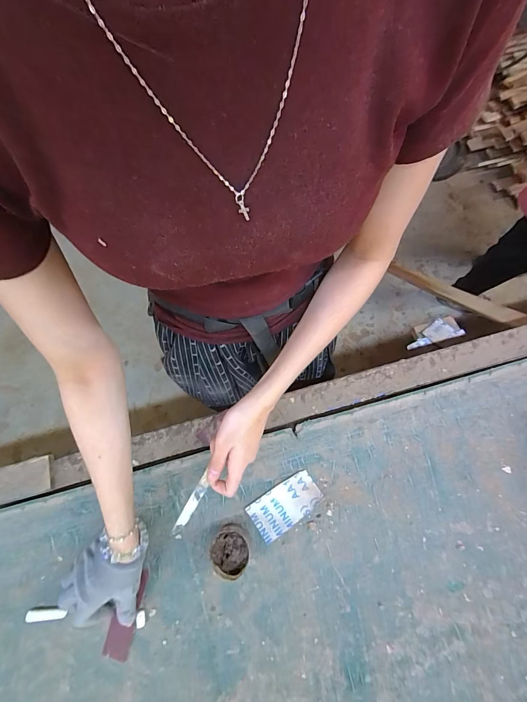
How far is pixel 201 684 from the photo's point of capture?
0.400 m

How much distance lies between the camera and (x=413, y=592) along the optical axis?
17.03 inches

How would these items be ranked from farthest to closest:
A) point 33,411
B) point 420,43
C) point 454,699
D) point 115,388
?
point 33,411
point 454,699
point 115,388
point 420,43

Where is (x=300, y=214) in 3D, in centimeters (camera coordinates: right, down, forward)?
(2.1, -7.9, 18.8)

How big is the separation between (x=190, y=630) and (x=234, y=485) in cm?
21.4

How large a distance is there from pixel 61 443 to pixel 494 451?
1.373 metres

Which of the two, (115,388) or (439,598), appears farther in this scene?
(439,598)

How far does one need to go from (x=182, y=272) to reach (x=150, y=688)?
0.509 meters

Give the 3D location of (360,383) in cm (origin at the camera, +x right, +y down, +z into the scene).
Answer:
(16.0, 5.3, 53.7)

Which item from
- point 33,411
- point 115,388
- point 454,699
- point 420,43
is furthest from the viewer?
point 33,411

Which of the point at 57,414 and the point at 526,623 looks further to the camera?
the point at 57,414

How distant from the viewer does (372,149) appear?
0.585 ft

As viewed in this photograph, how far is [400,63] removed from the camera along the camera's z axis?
155mm

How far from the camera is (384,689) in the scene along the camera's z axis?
1.307 feet

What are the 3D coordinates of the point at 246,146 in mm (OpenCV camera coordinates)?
(-8, -99, 158)

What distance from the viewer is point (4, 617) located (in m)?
0.421

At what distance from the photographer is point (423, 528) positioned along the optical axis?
457 mm

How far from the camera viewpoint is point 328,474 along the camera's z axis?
479mm

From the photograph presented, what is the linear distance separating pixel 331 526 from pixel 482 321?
4.120ft

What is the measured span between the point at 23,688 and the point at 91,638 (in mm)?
89

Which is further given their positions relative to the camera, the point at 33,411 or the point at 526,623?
the point at 33,411

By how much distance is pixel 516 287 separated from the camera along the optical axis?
140.8cm

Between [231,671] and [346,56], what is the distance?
59.5 centimetres
